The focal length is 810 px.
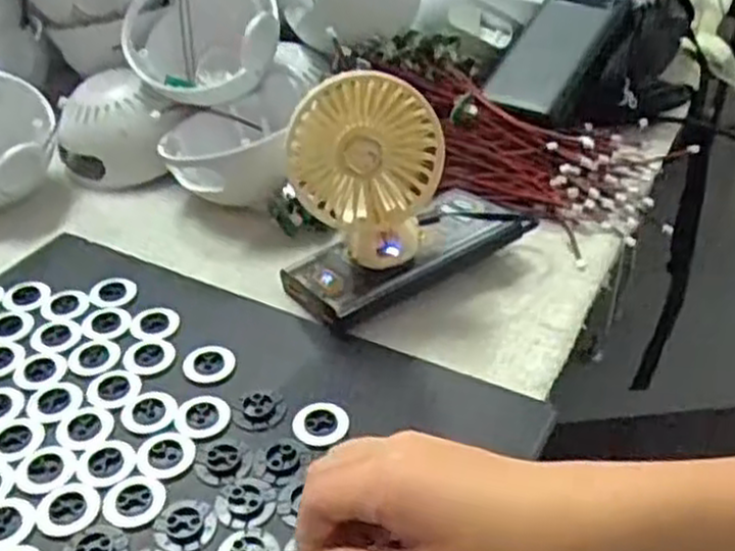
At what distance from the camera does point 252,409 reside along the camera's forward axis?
1.401 ft

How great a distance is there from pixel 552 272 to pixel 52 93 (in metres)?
0.456

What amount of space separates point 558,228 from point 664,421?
64.3 cm

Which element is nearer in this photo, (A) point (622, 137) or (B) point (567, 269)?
(B) point (567, 269)

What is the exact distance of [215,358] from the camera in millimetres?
456

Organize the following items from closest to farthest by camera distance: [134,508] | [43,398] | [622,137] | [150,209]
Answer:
[134,508] → [43,398] → [150,209] → [622,137]

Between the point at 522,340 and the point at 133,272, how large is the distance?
25.0cm

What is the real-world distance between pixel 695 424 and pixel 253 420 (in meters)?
0.868

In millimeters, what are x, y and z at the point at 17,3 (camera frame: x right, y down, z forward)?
(-287, -223, 666)

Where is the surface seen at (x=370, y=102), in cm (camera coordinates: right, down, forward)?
(0.1, -9.7, 45.3)

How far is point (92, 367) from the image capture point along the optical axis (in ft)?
1.484

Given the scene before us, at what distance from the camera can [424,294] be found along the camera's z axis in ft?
1.652

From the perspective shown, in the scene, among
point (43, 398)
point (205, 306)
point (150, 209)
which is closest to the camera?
point (43, 398)

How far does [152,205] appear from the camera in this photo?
0.594 metres

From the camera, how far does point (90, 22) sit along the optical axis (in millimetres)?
620

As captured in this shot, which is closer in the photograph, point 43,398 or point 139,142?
point 43,398

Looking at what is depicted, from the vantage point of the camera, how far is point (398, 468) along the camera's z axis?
1.007 feet

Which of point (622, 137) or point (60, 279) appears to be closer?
point (60, 279)

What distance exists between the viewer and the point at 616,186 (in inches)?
23.75

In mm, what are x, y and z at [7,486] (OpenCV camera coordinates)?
(-171, 100, 386)

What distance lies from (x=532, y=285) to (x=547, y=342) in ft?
0.187

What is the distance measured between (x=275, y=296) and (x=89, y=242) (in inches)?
5.68

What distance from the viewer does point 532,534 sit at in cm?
30.5
